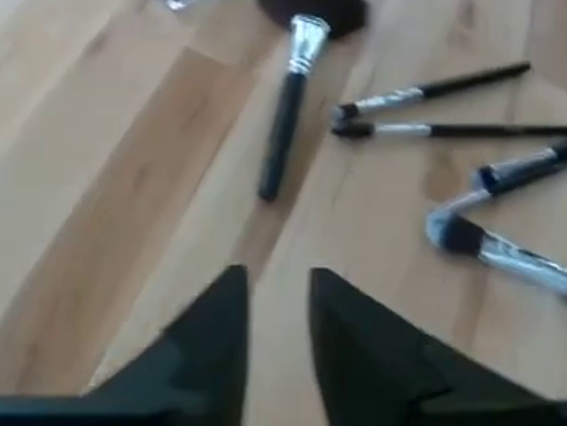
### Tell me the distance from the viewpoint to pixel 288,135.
Around 0.262 meters.

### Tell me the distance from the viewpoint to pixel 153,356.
Around 0.065 meters.

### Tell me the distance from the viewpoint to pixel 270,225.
Around 0.242 meters.

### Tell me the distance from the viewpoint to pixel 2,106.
Around 0.235 meters.

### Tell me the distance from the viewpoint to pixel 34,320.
Around 0.199 meters.

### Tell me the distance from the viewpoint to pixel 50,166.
Around 0.228 meters.

